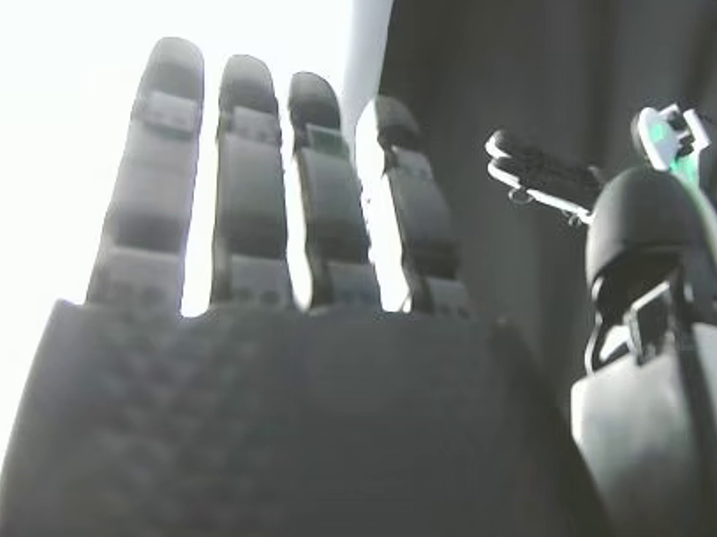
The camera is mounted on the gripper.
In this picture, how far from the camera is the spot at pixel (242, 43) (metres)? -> 0.581 m
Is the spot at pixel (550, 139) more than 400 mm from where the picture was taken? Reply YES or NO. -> YES
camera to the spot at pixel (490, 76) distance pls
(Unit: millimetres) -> 826 mm
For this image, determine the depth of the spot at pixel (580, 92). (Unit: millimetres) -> 802 mm
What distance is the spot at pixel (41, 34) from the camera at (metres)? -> 0.466 m
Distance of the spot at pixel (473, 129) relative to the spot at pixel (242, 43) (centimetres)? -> 40.0 cm
